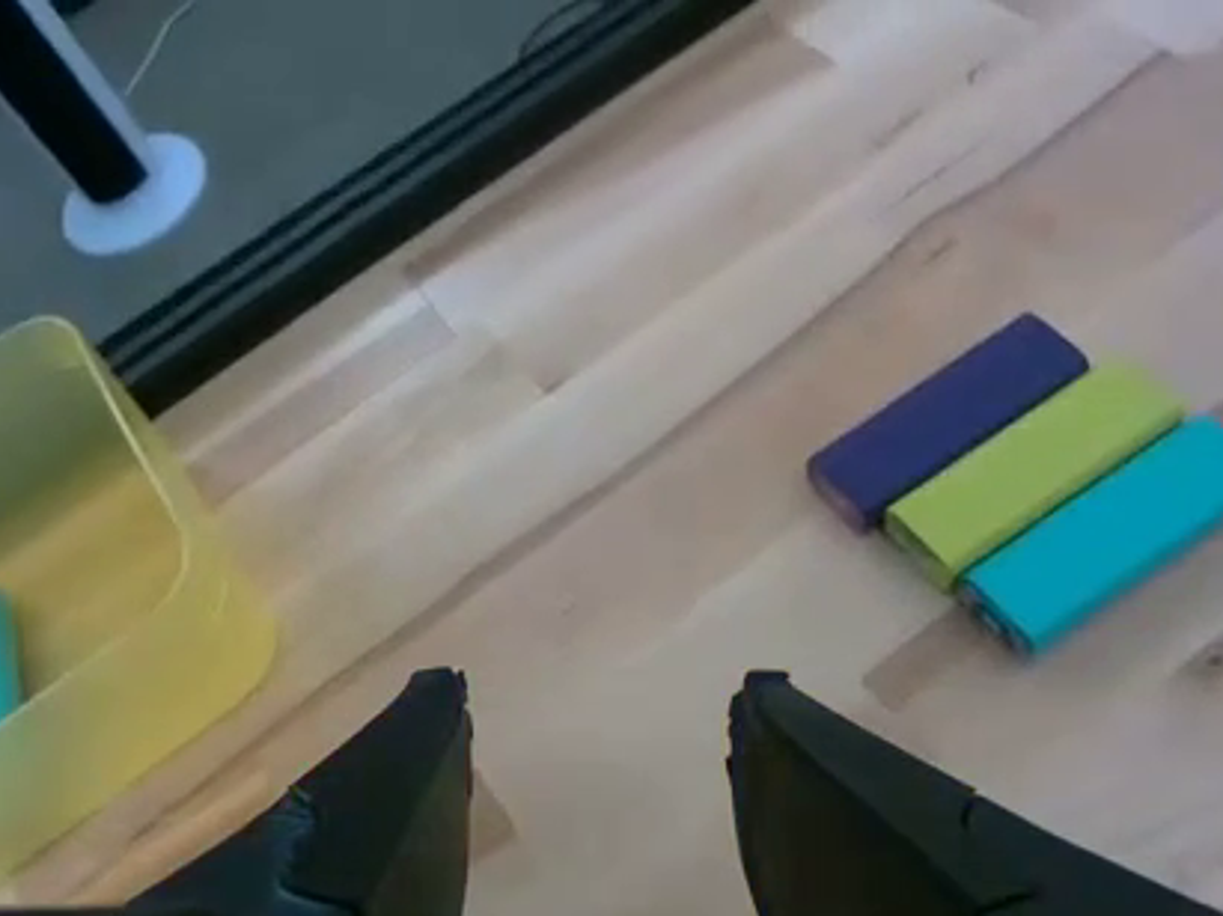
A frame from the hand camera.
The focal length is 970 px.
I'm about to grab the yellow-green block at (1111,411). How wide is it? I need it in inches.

About 0.9 inches.

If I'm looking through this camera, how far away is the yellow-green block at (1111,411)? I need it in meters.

About 0.249 meters.

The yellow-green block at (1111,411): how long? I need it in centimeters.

About 7.9 centimeters.

